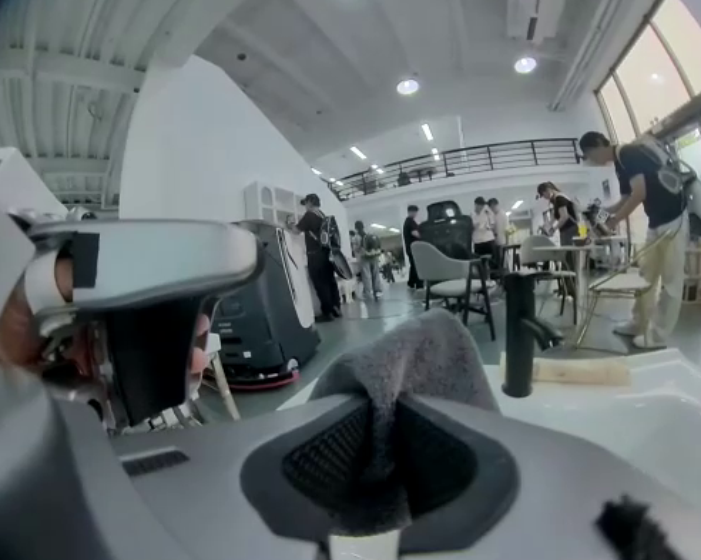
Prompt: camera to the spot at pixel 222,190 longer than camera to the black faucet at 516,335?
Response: Yes.

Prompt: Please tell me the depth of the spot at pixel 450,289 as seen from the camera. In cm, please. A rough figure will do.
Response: Depth: 140 centimetres.

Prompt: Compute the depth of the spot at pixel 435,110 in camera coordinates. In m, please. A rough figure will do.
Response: 4.91 metres or so.

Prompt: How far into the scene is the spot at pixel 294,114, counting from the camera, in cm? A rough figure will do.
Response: Maybe 597 centimetres.

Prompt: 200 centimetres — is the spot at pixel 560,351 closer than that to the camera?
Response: Yes.

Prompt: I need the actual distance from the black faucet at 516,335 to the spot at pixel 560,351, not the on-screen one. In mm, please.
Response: I get 1340 millimetres.

